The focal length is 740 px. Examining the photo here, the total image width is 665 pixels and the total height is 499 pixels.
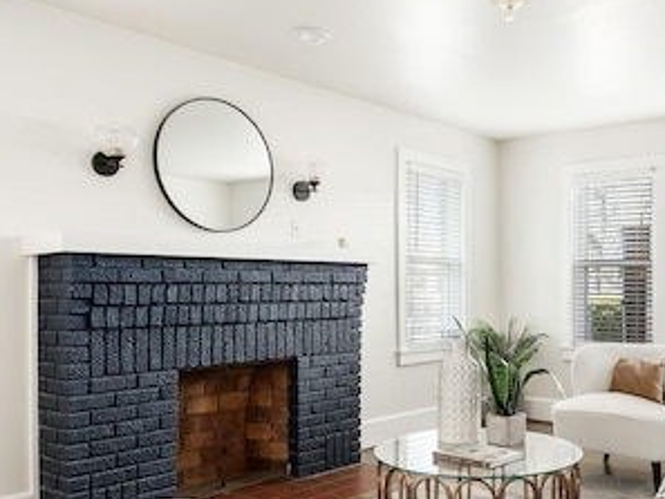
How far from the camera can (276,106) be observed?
15.9 ft

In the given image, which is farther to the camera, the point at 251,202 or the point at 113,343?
the point at 251,202

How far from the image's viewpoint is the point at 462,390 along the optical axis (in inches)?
112

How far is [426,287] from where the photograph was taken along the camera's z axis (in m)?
5.72

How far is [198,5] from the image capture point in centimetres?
376

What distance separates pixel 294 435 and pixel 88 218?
165cm

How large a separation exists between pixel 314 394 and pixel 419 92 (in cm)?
212

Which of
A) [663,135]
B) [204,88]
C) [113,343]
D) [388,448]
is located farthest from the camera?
[663,135]

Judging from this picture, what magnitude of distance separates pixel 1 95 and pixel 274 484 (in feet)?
7.89

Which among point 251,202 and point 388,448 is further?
point 251,202

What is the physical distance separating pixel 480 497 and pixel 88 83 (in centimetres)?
288

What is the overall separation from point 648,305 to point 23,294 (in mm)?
4132

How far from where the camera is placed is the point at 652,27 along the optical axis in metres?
3.58

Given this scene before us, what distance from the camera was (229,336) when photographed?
13.7 ft

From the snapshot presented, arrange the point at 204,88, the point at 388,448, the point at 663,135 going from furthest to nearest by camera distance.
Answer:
the point at 663,135, the point at 204,88, the point at 388,448

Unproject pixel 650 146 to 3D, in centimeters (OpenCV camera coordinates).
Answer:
(244, -80, 543)

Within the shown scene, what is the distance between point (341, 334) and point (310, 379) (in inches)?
14.9

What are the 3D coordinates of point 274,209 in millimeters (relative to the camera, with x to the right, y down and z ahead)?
(-332, -239, 4770)

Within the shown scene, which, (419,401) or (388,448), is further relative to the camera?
(419,401)

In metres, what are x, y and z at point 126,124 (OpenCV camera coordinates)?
(-1.02, -0.63, 4.17)

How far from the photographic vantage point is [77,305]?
358cm

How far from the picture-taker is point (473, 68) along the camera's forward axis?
175 inches

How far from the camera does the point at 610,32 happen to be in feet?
12.1
